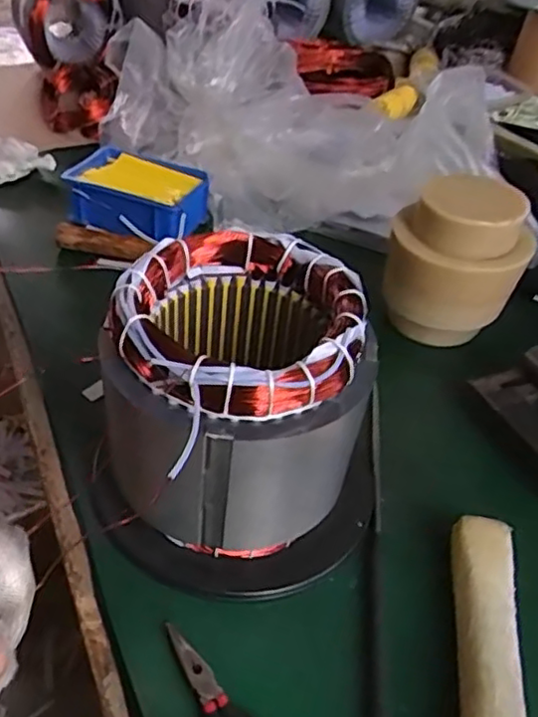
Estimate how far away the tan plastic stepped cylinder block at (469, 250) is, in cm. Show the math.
Opposite edges: (458, 174), (458, 346)
Physical span ~ 15.2 cm
Apparent span = 346 - 174 = 172 px
Focal length ~ 650 px
Distance from the camera = focal length * physical span / apparent span = 650 * 15.2 / 172 = 57.4 cm
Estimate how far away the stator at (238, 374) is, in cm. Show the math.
Opposite edges: (238, 229), (238, 559)
Physical span ~ 20.1 cm
Apparent span = 559 - 229 = 330 px
Distance from the camera = focal length * physical span / apparent span = 650 * 20.1 / 330 = 39.6 cm
